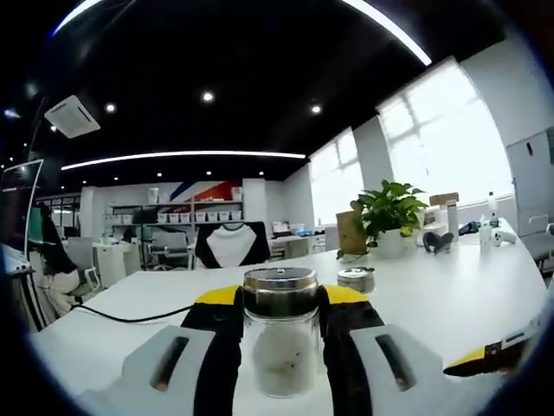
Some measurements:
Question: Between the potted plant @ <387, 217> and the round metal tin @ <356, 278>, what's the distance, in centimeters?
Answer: About 66.2 cm.

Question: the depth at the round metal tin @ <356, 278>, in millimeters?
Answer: About 199 mm.

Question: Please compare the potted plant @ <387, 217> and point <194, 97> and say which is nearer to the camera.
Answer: The potted plant @ <387, 217>.

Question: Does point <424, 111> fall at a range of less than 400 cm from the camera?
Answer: Yes.

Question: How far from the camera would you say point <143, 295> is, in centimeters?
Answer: About 38.6 cm.

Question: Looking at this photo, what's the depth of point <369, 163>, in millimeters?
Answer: About 2664 mm.

